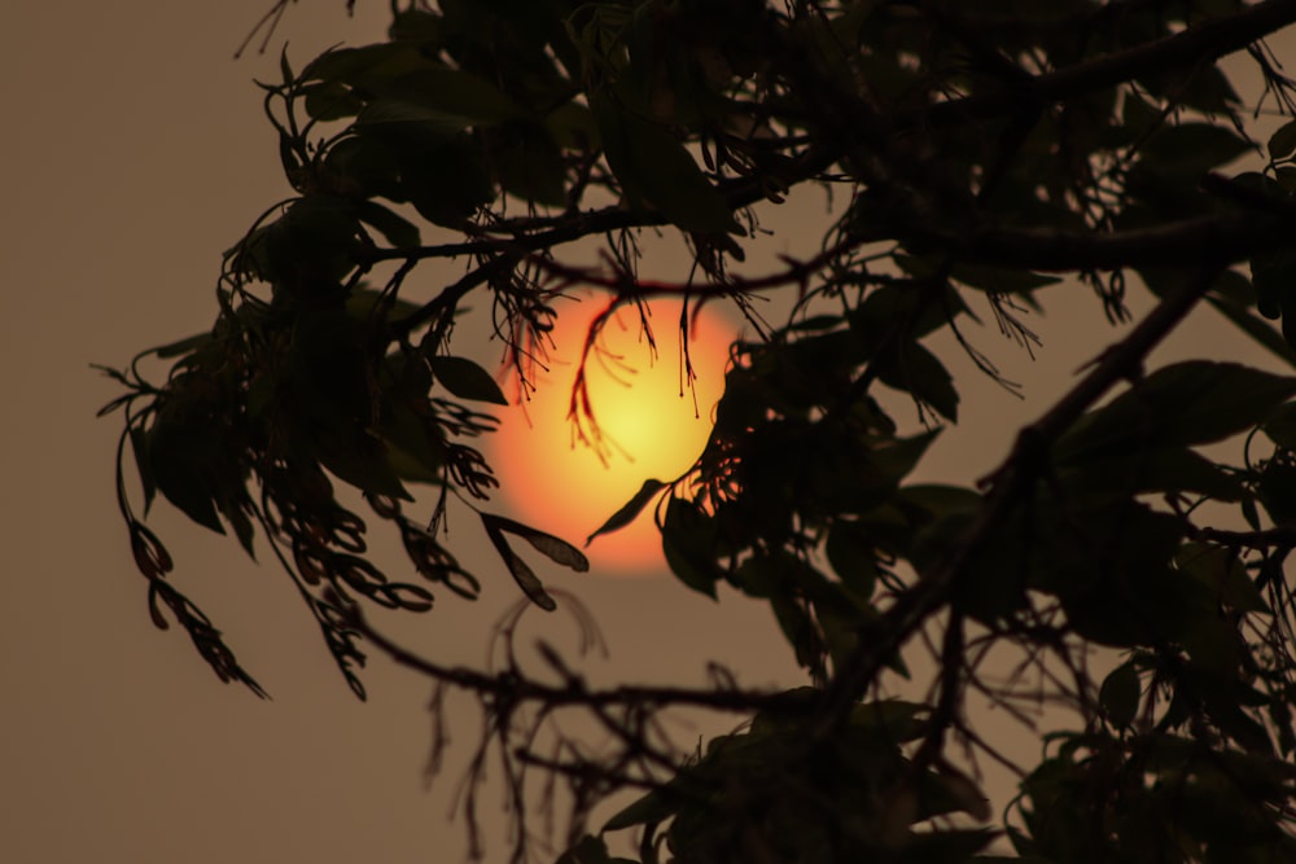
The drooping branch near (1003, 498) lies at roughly 0.824 meters from the camera.
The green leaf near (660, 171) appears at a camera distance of 1.015 meters.
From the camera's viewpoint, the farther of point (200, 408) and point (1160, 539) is point (200, 408).
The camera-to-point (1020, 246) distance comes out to 0.812 meters.
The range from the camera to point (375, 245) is 1.240 meters.
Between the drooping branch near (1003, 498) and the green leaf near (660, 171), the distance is 0.297 meters.
